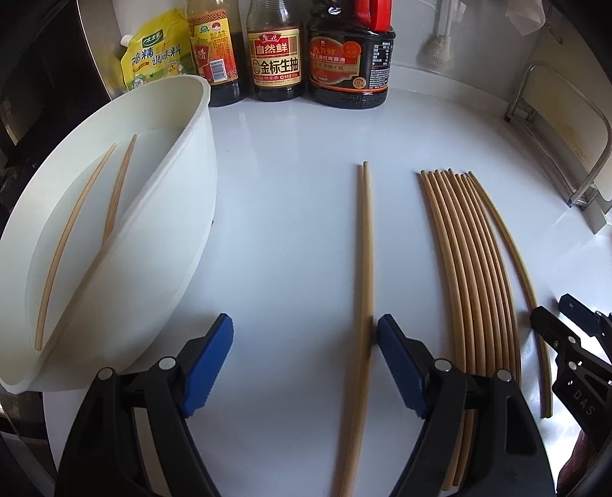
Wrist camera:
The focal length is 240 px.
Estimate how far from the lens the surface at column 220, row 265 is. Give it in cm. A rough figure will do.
14 centimetres
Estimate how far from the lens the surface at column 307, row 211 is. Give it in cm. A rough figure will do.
16 centimetres
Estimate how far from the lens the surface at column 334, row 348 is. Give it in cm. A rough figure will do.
12 centimetres
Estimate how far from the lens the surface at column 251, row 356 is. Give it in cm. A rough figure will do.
12 centimetres
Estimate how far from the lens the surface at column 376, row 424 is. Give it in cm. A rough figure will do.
10 centimetres
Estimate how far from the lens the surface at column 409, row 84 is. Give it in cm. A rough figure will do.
27 centimetres
